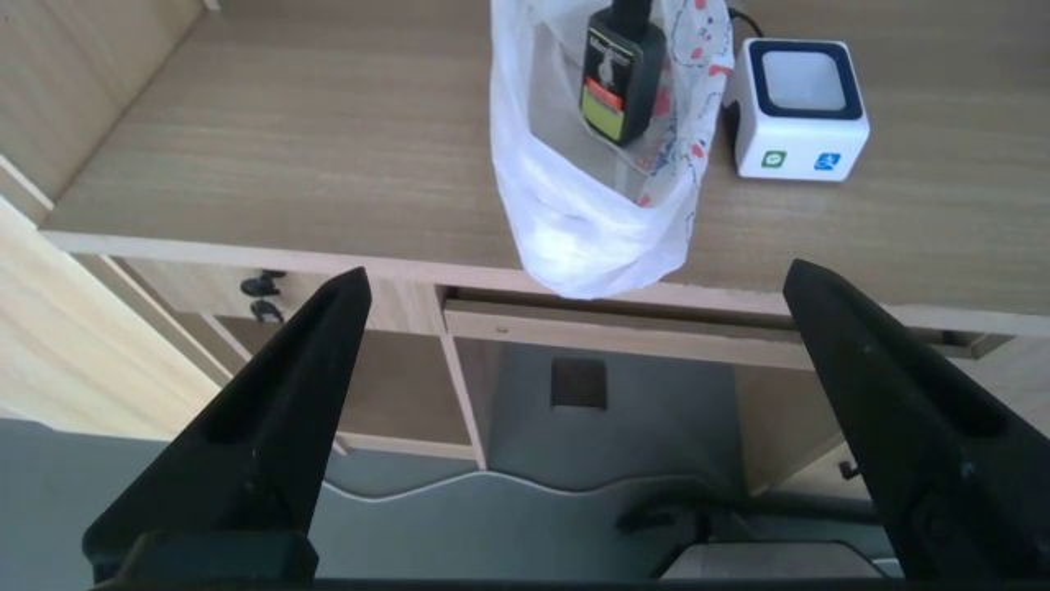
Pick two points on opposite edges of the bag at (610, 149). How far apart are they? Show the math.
Physical size: about 14.1 cm
Endpoints: (493, 149), (707, 149)
Size in pixels = 707 - 493 = 214 px
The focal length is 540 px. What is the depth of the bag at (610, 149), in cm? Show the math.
Depth = focal length * physical size / size in pixels = 540 * 14.1 / 214 = 35.6 cm
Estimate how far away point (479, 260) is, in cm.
42.0
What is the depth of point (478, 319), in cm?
52.6
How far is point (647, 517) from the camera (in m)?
0.987
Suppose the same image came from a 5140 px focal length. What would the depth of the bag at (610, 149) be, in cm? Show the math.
Depth = focal length * physical size / size in pixels = 5140 * 14.1 / 214 = 338.7 cm
